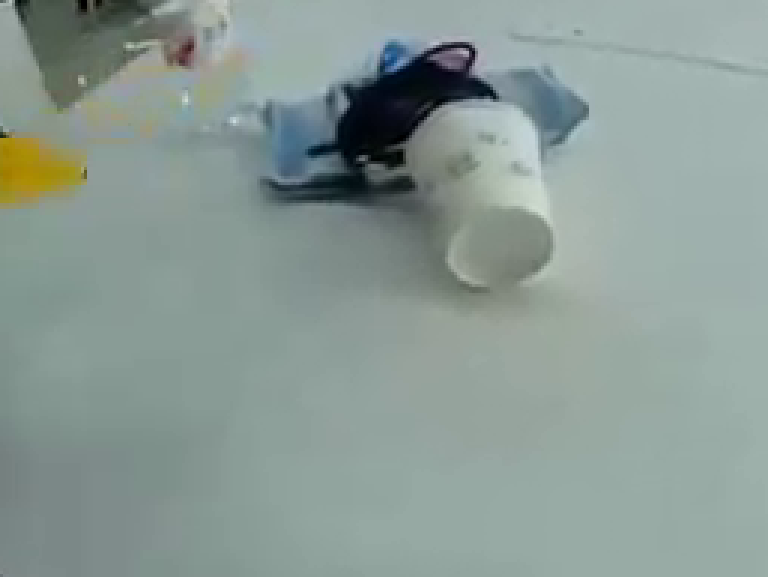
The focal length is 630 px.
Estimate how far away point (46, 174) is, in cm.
21.8
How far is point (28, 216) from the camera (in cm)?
43.2
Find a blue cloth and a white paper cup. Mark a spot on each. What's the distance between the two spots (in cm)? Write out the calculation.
Blue cloth: at (297, 127), depth ≈ 41.6 cm
White paper cup: at (470, 150), depth ≈ 29.3 cm
Difference across the image ≈ 12.6 cm
Depth difference = 41.6 − 29.3 = 12.3 cm
Total distance = √(difference across the image² + depth difference²) = √(12.6² + 12.3²) = 17.6 cm
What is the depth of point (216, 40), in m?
0.415
